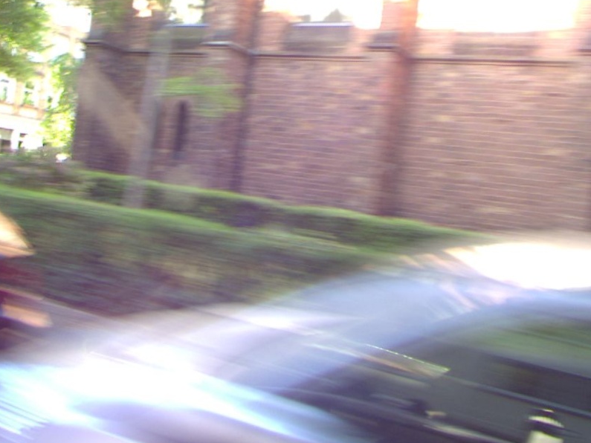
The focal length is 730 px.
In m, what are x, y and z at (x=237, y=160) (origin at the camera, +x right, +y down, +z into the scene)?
(-1.67, -1.68, 21.03)

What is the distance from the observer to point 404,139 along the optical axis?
18671 millimetres

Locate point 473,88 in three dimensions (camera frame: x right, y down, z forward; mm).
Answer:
(4294, -3113, 17864)

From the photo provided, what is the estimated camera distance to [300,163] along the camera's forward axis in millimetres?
20114

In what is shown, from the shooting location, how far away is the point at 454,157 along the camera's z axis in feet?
59.2

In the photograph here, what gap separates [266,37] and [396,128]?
197 inches

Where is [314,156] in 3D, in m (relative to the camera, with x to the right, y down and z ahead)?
(0.52, -1.70, 19.92)

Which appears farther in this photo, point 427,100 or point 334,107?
point 334,107

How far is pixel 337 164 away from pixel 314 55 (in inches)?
117

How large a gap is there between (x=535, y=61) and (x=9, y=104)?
151 feet

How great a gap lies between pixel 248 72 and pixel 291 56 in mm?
1430

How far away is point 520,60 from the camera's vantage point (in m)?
17.2

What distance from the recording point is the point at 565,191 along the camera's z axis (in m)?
15.7

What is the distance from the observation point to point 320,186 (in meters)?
19.8

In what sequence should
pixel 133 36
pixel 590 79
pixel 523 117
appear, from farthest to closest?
pixel 133 36 > pixel 523 117 > pixel 590 79

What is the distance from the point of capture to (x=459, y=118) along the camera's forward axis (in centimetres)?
1802

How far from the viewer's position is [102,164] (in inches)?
909

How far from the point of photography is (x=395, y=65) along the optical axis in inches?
700

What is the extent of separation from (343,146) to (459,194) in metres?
3.35

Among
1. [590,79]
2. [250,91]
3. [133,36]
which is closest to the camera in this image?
[590,79]

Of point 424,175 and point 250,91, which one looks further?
point 250,91

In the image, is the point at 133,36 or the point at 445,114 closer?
the point at 445,114

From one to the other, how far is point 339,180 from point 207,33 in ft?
20.3
